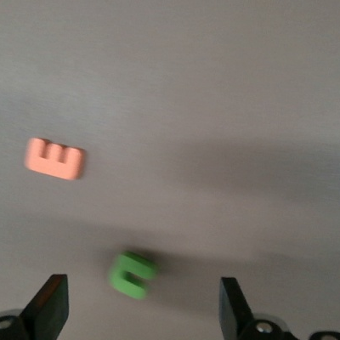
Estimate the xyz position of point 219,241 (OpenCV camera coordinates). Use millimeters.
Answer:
(31, 44, 206)

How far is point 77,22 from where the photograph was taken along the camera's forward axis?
19.9cm

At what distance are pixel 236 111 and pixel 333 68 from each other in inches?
2.36

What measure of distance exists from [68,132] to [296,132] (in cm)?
13.9

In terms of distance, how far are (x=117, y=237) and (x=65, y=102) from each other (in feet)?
0.30

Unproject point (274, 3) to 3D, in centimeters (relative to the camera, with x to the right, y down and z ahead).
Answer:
(6.0, -9.5, 19.0)

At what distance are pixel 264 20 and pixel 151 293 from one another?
0.593ft

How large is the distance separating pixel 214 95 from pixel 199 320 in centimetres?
14.2

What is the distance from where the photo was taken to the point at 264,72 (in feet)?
0.64

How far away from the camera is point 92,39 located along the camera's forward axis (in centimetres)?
20.0

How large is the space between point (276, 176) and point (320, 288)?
0.07 metres

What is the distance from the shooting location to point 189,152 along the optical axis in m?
0.20

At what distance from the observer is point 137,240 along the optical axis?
8.26 inches

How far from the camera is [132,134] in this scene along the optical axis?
20.3 cm

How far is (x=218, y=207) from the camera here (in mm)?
204

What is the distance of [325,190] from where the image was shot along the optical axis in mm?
198

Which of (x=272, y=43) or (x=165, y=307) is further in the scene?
(x=165, y=307)

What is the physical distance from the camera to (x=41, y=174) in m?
0.21

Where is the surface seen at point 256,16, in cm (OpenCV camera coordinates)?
(5.0, -8.9, 19.1)

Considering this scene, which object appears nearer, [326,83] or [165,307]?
[326,83]
